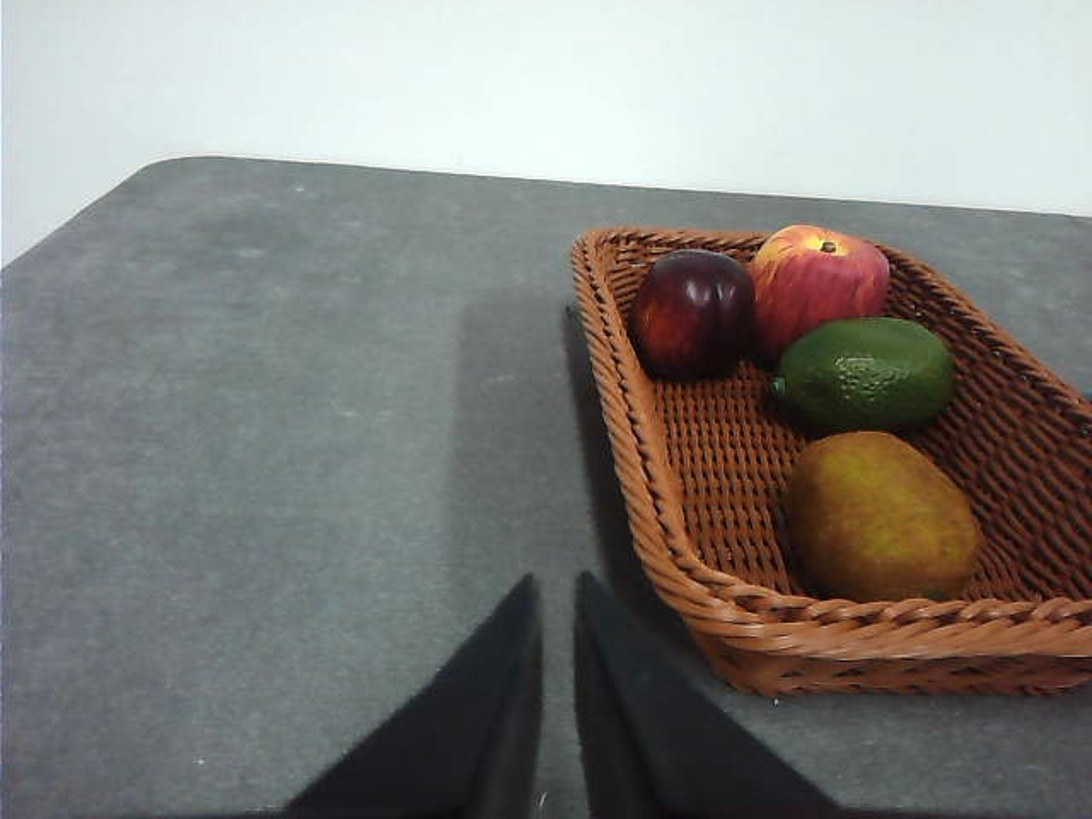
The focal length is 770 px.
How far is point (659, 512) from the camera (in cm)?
23.1
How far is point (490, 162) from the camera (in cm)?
69.8
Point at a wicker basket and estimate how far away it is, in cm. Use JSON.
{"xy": [683, 563], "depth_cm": 20.7}
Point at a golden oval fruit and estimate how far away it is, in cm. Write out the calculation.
Pixel: (881, 517)
Edge pixels: (785, 516), (973, 516)
Apparent size = 973 - 785 = 188 px
Actual size ≈ 6.3 cm
Distance = focal length × actual size / apparent size = 770 × 6.3 / 188 = 25.8 cm
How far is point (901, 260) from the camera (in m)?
0.429
